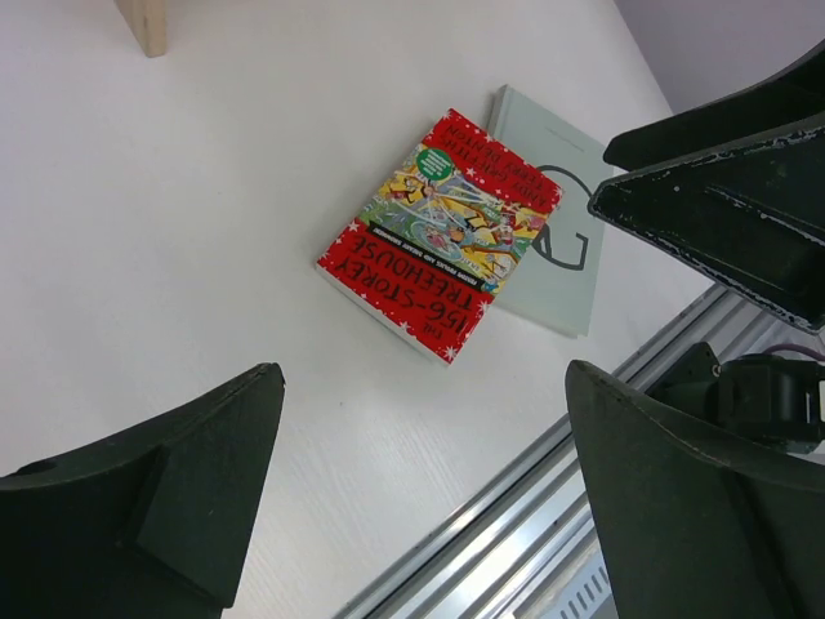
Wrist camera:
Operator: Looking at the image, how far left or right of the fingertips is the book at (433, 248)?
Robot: 0.9cm to the right or so.
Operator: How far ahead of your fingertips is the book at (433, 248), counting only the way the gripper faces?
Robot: Around 22.6cm forward.
